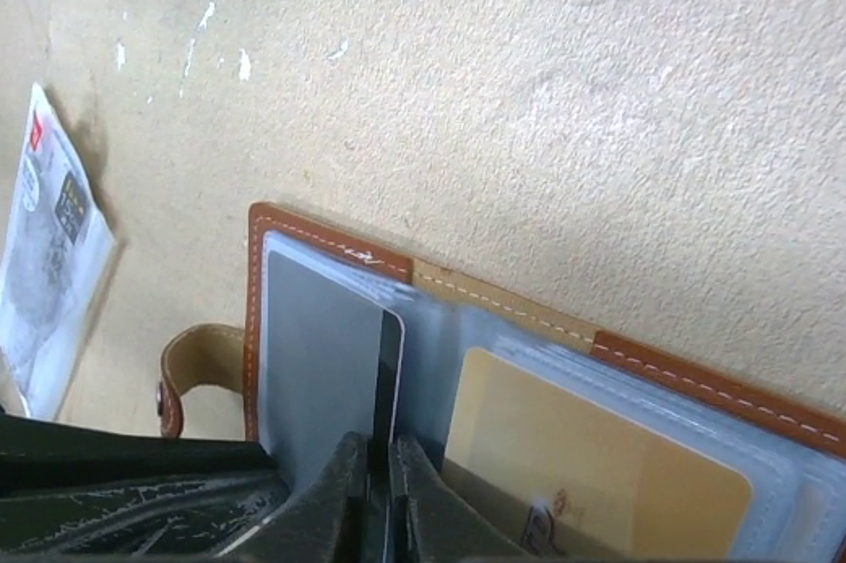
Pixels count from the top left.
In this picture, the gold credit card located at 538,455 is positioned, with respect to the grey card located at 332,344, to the right.
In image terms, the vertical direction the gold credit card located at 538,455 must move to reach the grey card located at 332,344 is up.
